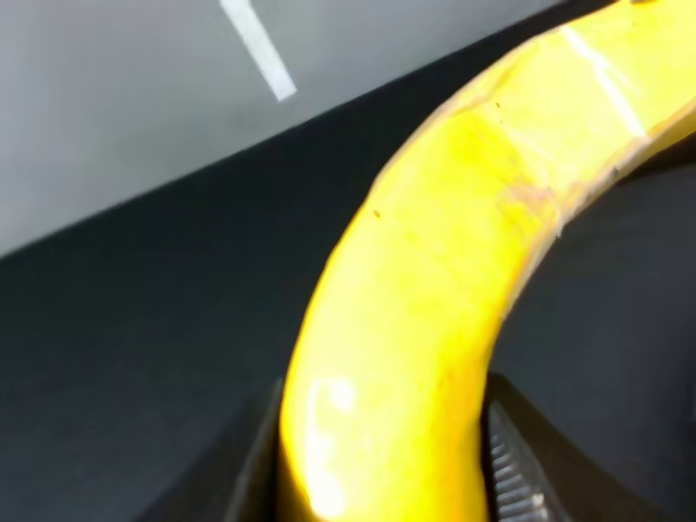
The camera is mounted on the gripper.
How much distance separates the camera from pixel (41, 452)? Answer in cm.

Approximately 42.8 cm.

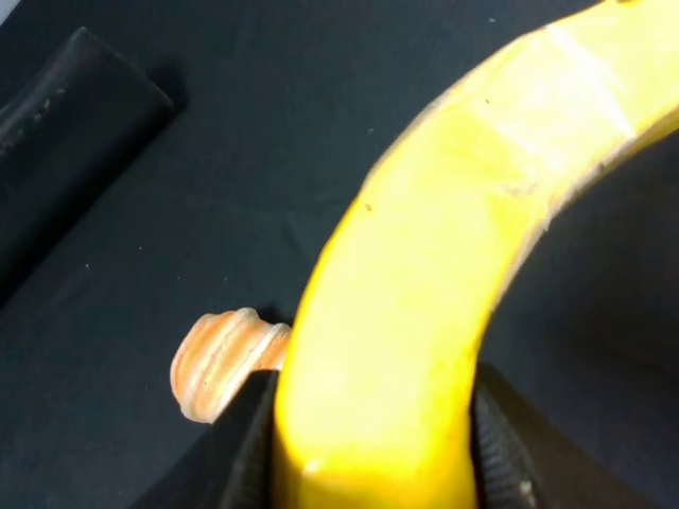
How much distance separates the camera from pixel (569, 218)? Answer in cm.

Approximately 30.8 cm.

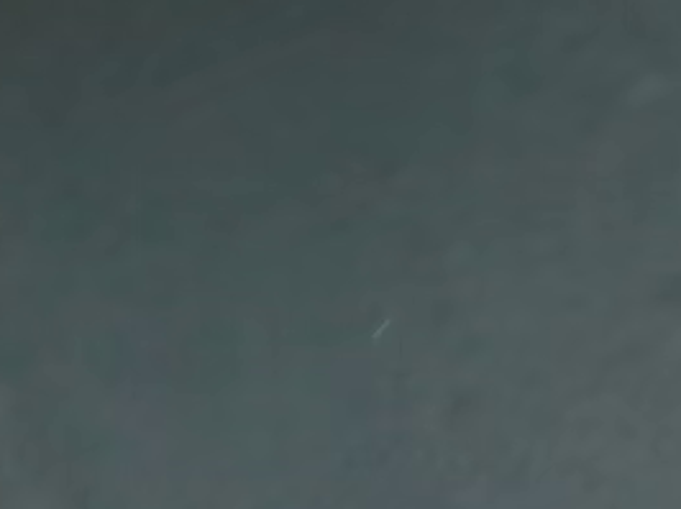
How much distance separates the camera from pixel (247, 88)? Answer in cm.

Approximately 46.9 cm.

